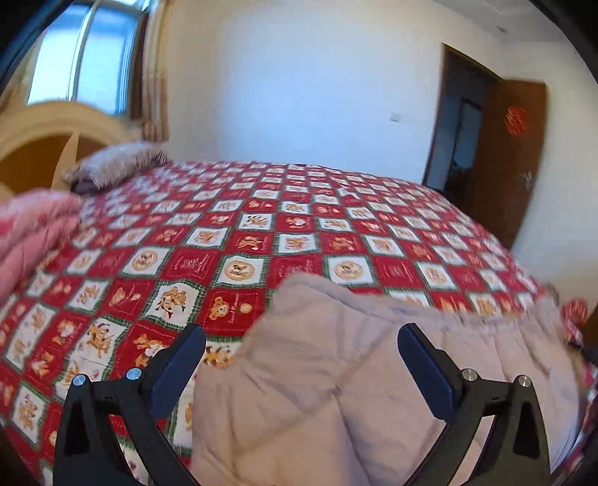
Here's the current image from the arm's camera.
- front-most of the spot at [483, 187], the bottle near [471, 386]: Not in view.
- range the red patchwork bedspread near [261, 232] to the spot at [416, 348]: 44.7cm.
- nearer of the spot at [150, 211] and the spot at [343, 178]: The spot at [150, 211].
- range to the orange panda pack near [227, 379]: Orange panda pack not found.
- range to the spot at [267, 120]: 170.2cm.
